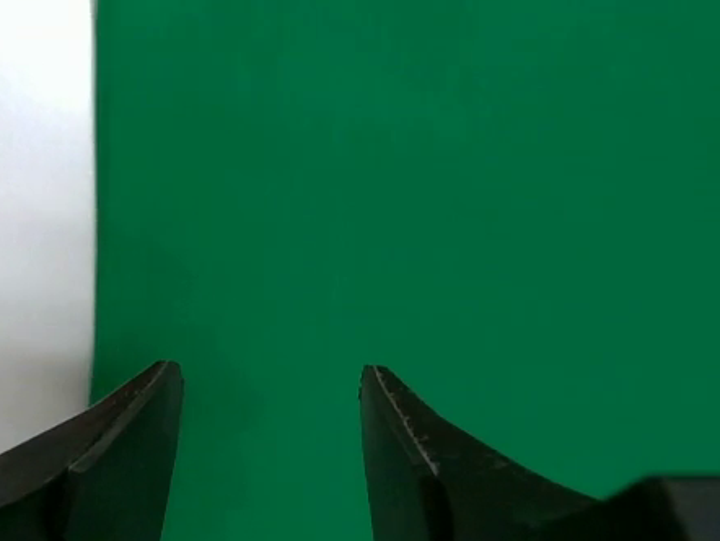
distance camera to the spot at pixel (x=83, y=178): 9.0 inches
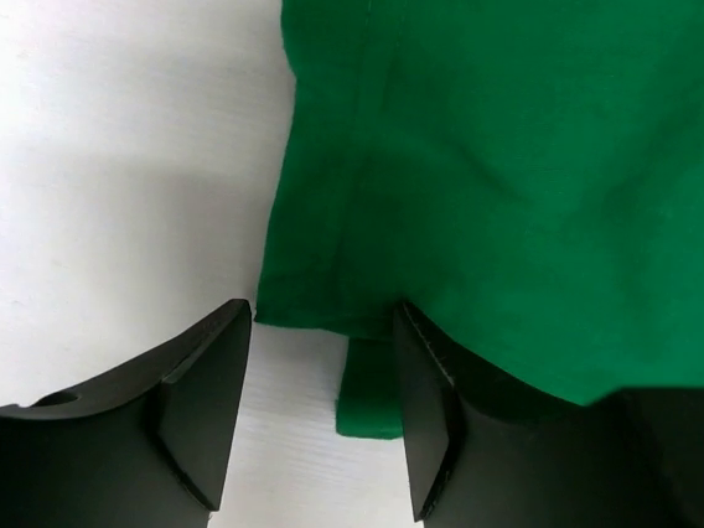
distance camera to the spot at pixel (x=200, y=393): 3.9 inches
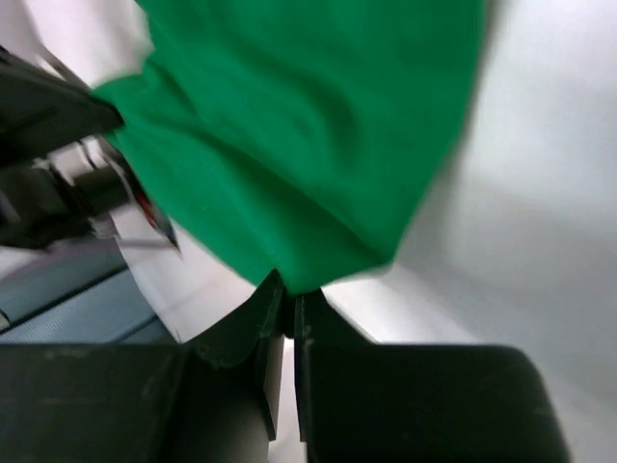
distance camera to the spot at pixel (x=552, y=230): 4.7 inches
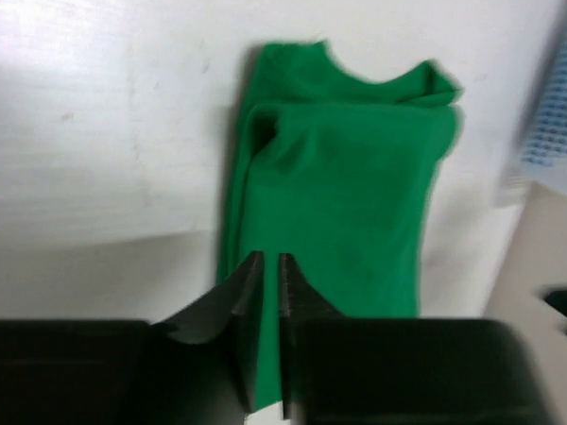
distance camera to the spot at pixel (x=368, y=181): 8.6 inches
